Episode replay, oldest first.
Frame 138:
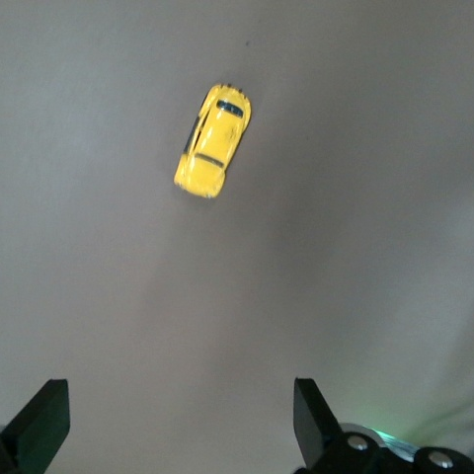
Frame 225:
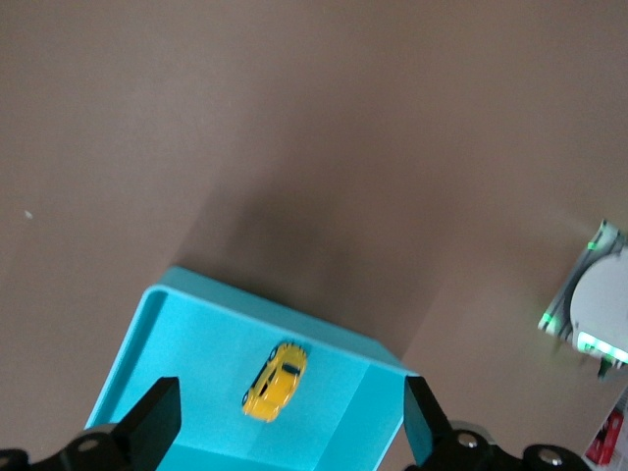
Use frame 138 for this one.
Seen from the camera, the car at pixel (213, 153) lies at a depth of 350 millimetres.
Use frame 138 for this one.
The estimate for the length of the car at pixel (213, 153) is 102 millimetres.
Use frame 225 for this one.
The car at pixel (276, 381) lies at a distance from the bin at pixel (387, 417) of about 143 millimetres.
